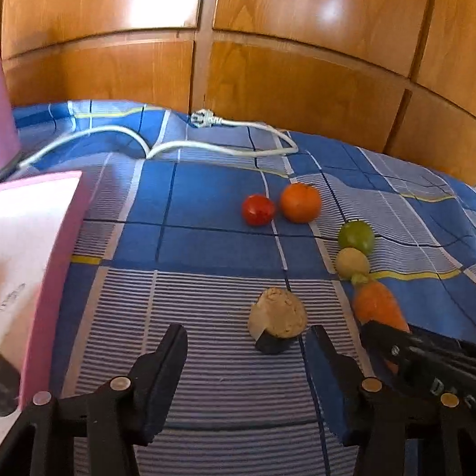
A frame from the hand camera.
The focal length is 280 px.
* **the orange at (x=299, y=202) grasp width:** 1.5 in
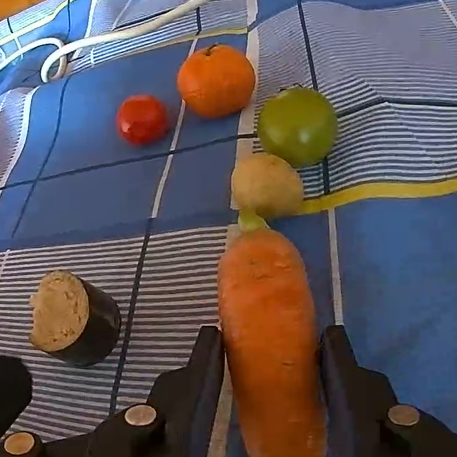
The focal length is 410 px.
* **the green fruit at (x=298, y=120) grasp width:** 1.3 in
